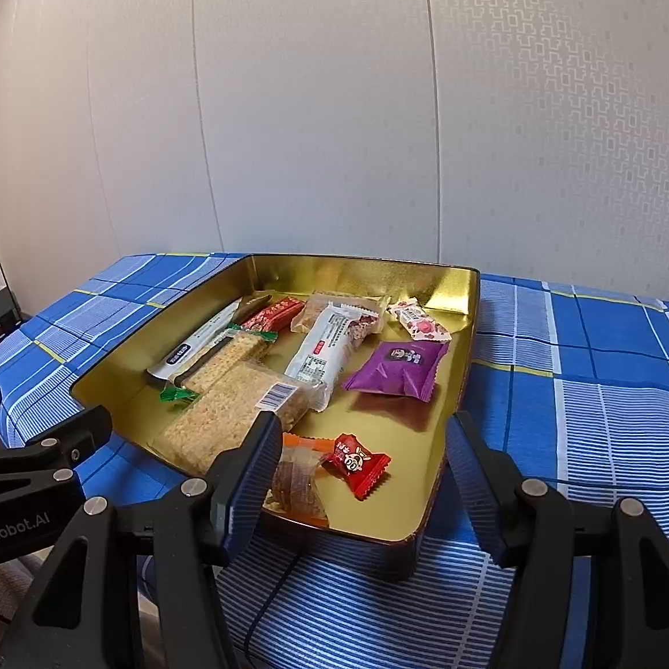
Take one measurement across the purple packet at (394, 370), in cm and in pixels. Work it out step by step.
Actual span: about 3.8 cm
Edges: (391, 395), (399, 342)
Span in the image = sqrt((399 - 391)^2 + (395 - 342)^2) = 54 px
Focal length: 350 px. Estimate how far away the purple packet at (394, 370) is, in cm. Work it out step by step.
Distance from the camera = focal length * actual span / span in the image = 350 * 3.8 / 54 = 24.6 cm
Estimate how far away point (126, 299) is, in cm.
47.5
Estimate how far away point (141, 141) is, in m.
0.551
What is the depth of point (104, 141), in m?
0.580
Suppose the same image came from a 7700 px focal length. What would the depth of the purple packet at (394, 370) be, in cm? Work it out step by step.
Distance from the camera = focal length * actual span / span in the image = 7700 * 3.8 / 54 = 541.9 cm
